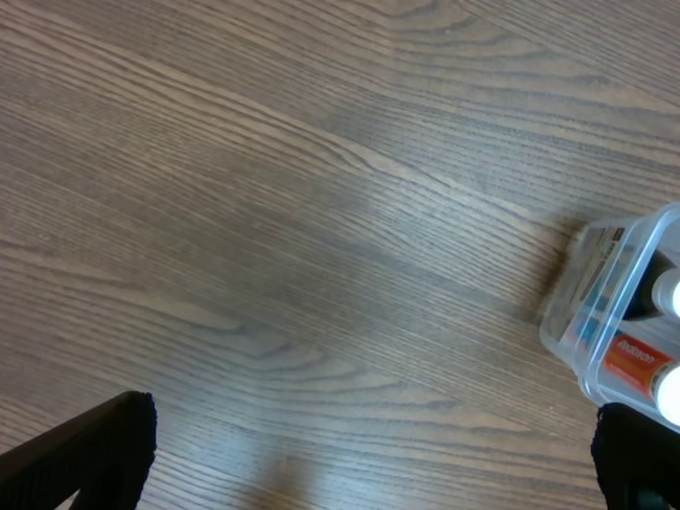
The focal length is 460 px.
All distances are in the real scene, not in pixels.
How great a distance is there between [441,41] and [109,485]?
0.348 metres

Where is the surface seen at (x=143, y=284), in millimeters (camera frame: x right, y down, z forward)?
(-149, 22, 362)

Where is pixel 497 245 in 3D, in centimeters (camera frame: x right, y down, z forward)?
(12.5, -0.7, 35.6)

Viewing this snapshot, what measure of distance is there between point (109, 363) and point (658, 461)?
0.378 meters

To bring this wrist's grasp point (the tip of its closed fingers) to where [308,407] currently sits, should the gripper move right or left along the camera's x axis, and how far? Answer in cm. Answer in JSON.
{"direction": "left", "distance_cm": 3.1}

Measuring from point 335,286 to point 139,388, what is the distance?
0.172 meters

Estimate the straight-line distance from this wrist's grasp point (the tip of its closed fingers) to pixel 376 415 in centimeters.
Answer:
29.2

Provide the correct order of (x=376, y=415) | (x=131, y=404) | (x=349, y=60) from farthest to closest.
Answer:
(x=376, y=415)
(x=349, y=60)
(x=131, y=404)

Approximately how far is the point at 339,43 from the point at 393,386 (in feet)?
0.878

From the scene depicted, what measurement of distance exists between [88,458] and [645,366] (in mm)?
264

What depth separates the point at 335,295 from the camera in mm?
361

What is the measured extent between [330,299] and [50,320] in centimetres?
21.5

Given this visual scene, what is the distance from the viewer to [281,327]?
0.364 metres

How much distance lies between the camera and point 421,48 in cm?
34.3

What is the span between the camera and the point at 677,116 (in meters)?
0.345

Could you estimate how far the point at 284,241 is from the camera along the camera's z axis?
1.173ft

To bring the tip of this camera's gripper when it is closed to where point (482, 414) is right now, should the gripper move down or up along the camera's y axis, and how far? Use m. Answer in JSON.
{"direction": "down", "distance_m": 0.096}

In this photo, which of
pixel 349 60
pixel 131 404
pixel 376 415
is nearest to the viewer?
pixel 131 404

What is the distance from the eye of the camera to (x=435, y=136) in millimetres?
349

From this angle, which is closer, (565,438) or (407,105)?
(407,105)

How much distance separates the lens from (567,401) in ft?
1.205

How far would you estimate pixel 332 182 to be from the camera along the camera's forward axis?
353 mm

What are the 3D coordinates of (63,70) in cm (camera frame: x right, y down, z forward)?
(-20.1, -13.5, 34.9)

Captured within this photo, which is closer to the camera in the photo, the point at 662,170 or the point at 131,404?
the point at 131,404

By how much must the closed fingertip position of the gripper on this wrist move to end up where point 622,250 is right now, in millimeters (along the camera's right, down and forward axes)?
(163, -37, 168)

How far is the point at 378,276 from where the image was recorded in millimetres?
359

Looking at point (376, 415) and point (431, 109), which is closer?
point (431, 109)
